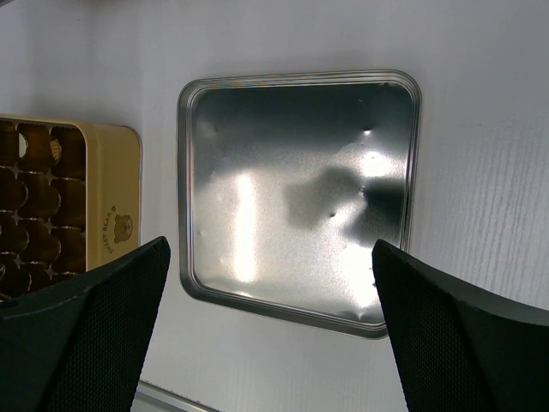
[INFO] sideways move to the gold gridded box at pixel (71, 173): 17 centimetres to the left
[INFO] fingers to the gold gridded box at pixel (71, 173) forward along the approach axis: 12 centimetres
